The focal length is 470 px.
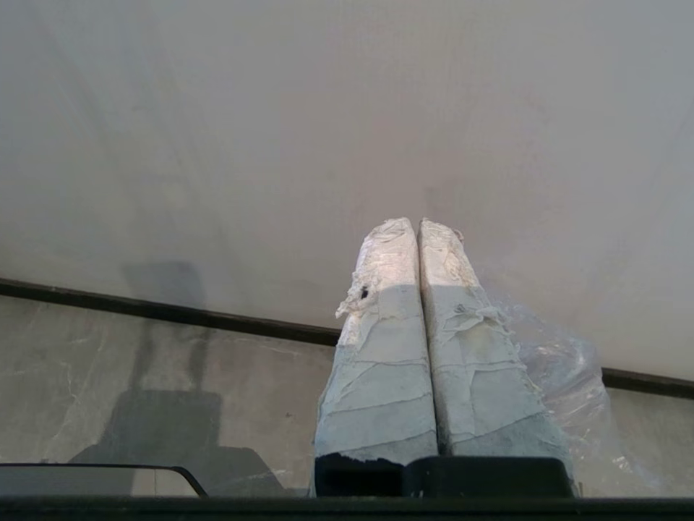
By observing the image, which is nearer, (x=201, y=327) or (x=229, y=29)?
(x=229, y=29)

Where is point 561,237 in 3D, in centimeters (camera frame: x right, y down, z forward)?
(27.4, -2.9, 58.0)

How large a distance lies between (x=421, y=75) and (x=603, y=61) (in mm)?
166

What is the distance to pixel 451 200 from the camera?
0.57 meters

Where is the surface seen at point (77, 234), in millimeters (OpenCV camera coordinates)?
(-447, -43, 798)

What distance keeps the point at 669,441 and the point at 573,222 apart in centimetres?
48.3

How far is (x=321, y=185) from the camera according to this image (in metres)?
0.60

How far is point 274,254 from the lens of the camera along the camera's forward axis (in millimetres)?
727

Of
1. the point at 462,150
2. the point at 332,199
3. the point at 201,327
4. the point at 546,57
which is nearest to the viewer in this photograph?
the point at 546,57

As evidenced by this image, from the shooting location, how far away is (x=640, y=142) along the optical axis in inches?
18.12

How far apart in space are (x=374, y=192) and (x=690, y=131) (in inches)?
13.50

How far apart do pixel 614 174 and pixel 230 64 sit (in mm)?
429

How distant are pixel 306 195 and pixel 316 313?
0.939 ft

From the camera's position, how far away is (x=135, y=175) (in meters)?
0.65

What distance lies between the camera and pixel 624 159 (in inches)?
18.83

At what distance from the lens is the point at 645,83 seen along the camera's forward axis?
1.362 ft

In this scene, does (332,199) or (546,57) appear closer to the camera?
(546,57)

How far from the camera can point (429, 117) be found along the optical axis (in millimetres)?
490

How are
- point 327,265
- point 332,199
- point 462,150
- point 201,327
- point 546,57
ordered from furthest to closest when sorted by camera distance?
point 201,327
point 327,265
point 332,199
point 462,150
point 546,57

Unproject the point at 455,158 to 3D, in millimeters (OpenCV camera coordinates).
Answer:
(123, -116, 521)

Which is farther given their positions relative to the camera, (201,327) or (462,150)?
(201,327)

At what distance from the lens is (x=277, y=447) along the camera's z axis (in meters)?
0.77

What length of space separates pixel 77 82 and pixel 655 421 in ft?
3.28
